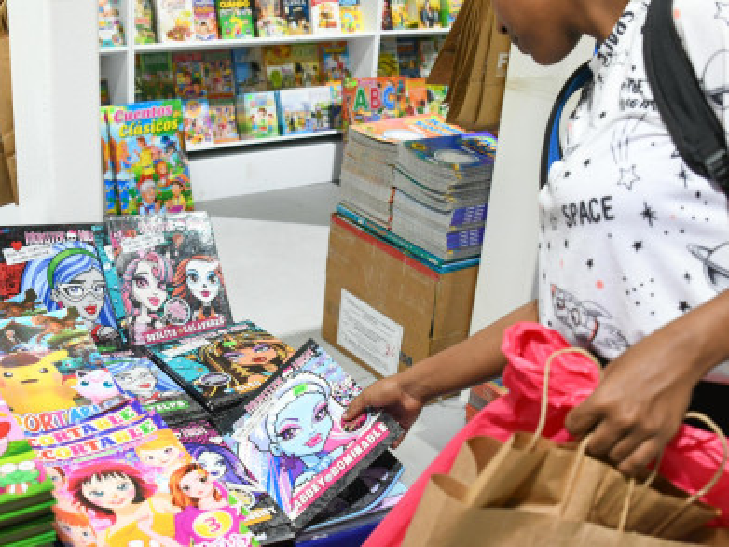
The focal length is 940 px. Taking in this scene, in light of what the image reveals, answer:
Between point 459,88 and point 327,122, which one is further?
point 327,122

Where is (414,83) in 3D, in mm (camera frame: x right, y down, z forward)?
(278, -1066, 5466)

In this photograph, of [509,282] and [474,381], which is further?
[509,282]

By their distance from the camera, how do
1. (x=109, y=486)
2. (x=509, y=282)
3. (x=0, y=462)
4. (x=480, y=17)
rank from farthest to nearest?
1. (x=480, y=17)
2. (x=509, y=282)
3. (x=109, y=486)
4. (x=0, y=462)

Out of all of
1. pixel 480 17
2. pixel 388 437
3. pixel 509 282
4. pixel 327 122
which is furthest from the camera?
pixel 327 122

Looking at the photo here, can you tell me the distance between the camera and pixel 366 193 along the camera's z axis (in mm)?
3396

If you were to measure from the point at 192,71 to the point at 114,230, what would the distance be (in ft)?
10.7

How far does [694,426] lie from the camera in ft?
3.56

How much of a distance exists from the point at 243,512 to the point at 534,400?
458mm

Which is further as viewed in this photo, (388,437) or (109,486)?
(388,437)

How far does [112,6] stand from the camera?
4348 millimetres

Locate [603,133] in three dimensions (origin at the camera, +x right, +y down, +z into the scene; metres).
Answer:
(0.26, -0.15, 1.09)

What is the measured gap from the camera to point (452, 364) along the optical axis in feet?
4.54

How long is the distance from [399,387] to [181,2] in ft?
12.1

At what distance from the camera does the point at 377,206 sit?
11.0ft

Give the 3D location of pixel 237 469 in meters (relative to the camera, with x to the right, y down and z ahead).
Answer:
(-0.20, 0.31, 1.49)

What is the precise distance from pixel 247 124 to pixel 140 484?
4.10 meters

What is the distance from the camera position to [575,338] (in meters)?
1.16

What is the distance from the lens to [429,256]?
318 cm

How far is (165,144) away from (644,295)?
3.13 m

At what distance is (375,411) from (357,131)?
6.57ft

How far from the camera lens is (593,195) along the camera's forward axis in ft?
3.51

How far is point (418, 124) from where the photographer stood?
355cm
